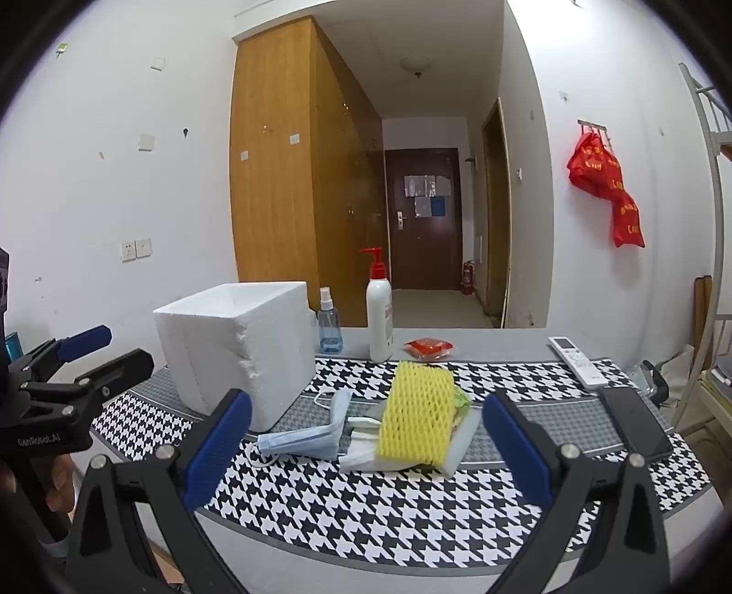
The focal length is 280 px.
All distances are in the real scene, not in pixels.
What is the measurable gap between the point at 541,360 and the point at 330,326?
0.403 meters

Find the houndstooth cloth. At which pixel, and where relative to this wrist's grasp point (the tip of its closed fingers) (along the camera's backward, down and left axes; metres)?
(366, 498), offset (-0.094, 0.142, 0.001)

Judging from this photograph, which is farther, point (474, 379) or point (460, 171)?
point (460, 171)

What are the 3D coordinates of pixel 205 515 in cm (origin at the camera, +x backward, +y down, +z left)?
(-18.5, 20.1, 15.8)

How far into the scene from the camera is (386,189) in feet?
11.954

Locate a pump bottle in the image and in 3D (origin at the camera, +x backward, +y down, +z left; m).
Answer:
[380,315], at (-0.464, 0.008, -0.023)

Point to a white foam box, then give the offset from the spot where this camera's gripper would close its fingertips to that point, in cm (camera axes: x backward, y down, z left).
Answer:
(234, 352), offset (-15.3, 0.9, 14.7)

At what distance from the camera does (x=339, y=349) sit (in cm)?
54.3

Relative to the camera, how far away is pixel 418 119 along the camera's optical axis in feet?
10.555

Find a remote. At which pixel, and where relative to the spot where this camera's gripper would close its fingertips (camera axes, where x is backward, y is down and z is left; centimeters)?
[579, 361], offset (-24.7, 5.1, -36.6)

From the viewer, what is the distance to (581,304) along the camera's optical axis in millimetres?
1152

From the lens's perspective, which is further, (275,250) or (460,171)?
(460,171)

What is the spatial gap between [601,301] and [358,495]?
1.561m

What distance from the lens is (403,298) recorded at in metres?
3.579

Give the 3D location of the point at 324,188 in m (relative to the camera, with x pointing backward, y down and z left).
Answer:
(-1.582, -0.743, 0.255)

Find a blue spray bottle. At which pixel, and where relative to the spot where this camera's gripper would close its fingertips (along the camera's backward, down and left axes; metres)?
(330, 327), offset (-0.397, -0.006, 0.070)

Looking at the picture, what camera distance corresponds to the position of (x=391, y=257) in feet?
12.837

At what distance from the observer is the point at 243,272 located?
167.2cm

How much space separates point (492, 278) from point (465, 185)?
5.107ft

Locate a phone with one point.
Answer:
(636, 423)

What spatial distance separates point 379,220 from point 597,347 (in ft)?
10.151

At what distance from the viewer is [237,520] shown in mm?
188

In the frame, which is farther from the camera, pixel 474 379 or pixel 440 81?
pixel 440 81
